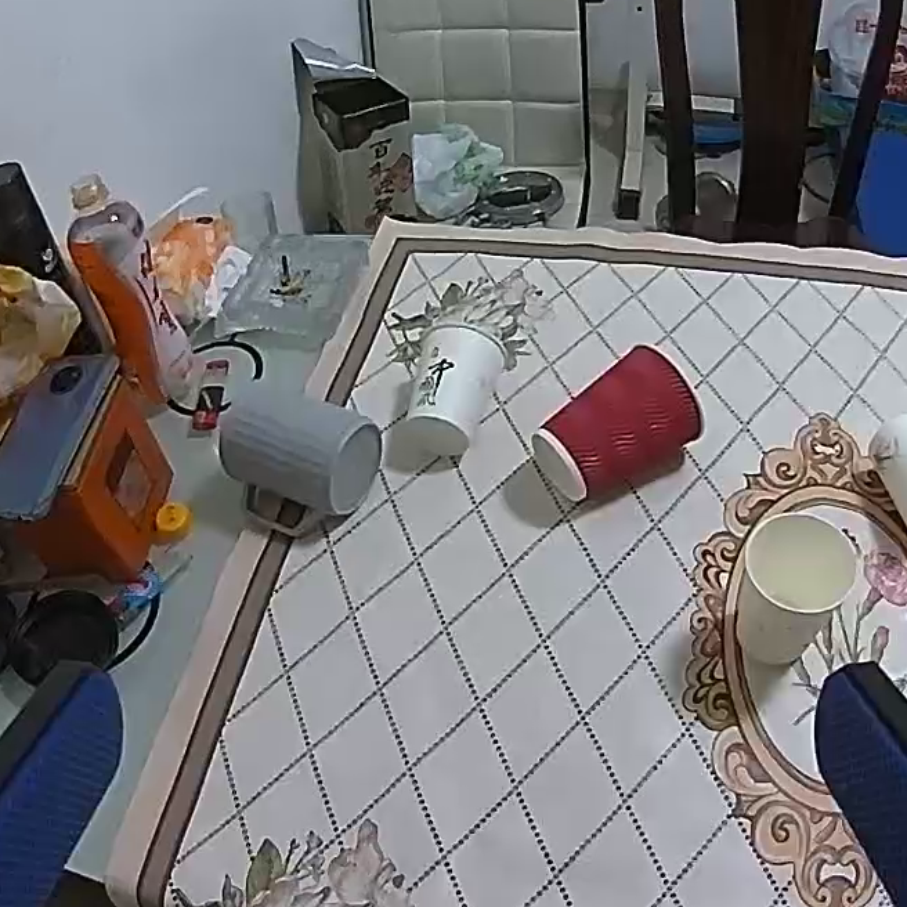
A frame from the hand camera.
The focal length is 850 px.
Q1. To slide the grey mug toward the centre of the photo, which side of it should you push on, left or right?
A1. left

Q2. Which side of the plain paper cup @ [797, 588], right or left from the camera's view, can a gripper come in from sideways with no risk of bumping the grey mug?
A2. right

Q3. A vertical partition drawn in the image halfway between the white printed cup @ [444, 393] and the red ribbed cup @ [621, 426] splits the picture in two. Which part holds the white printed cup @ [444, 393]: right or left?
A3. left

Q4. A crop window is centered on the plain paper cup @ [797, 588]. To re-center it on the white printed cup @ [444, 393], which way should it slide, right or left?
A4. left

